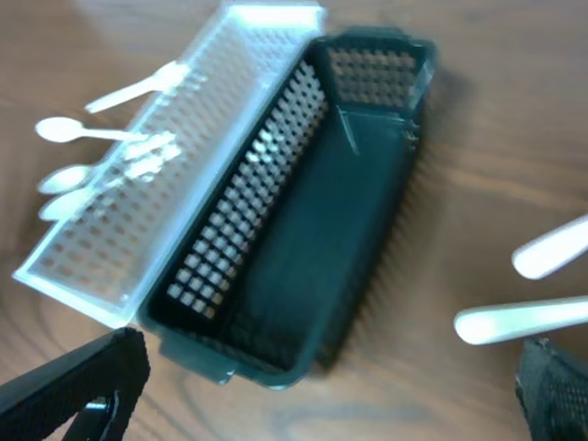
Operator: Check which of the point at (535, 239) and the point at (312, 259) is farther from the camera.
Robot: Of the point at (535, 239) and the point at (312, 259), the more remote from the camera is the point at (312, 259).
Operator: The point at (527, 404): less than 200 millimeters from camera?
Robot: Yes.
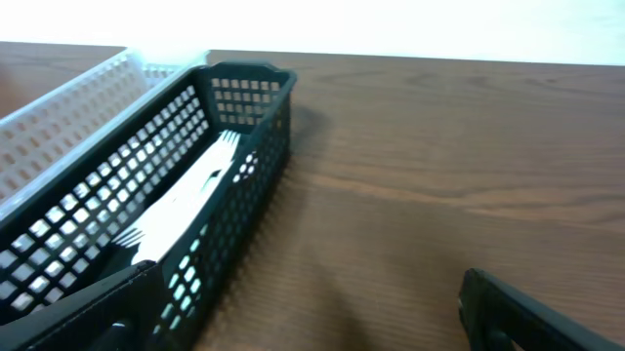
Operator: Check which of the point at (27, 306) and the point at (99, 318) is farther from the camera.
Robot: Of the point at (27, 306) and the point at (99, 318), the more remote from the camera is the point at (27, 306).
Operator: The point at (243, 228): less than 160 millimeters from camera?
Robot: No.
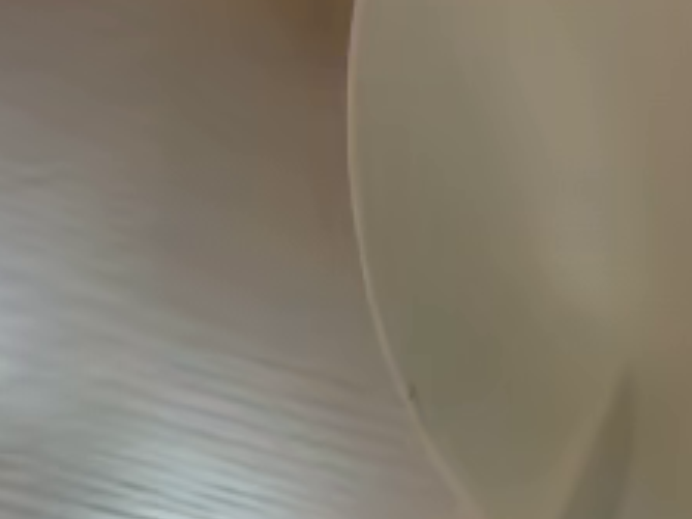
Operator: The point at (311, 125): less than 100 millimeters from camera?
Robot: No.
